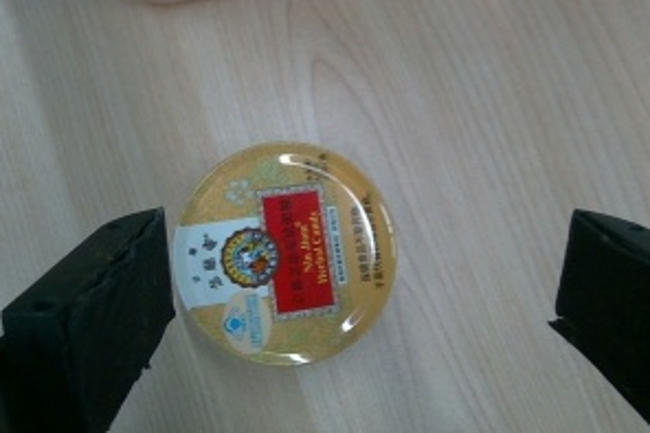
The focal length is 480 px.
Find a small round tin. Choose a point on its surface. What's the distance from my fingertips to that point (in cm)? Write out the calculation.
Where the fingertips would meet: at (359, 229), depth: about 11.2 cm
Small round tin: at (284, 253), depth: about 14.6 cm
Ahead = object depth - fingertip depth = 14.6 - 11.2 = 3.4 cm
Right of the fingertips: about -2.0 cm
Down from the fingertips: about 0.9 cm
Distance = sqrt(ahead^2 + right^2 + down^2) = sqrt(3.4^2 + (-2.0)^2 + 0.9^2) = 4.0 cm
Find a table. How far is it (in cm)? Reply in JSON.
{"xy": [541, 82], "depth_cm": 19.5}
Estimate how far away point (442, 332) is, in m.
0.18
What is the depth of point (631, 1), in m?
0.20
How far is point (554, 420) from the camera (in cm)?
17.9
